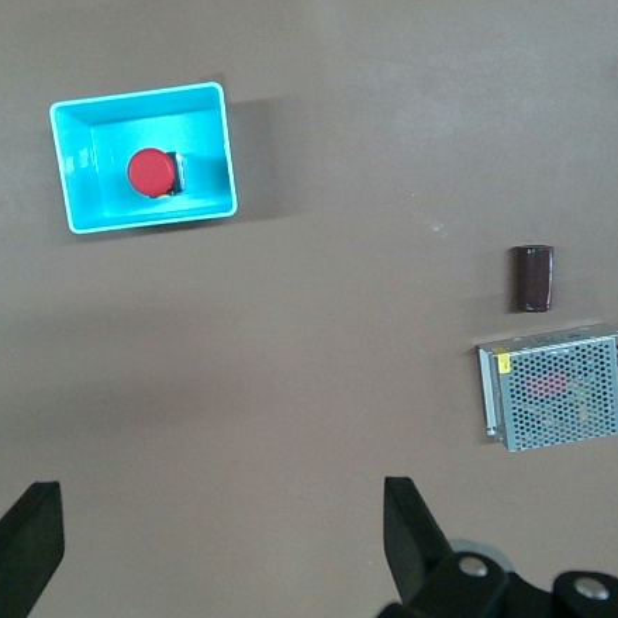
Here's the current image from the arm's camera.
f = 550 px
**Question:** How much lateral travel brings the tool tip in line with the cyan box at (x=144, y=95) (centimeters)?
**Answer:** left by 8.4

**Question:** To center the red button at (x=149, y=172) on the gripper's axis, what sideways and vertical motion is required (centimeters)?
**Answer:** left by 8.0; up by 13.0

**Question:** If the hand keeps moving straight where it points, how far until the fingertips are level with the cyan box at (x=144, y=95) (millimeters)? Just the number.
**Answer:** 292

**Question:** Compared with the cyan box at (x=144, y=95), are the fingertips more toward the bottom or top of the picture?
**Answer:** bottom

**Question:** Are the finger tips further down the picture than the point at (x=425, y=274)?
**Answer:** yes

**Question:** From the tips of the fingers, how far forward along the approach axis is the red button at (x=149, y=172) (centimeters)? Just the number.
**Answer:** 29.0

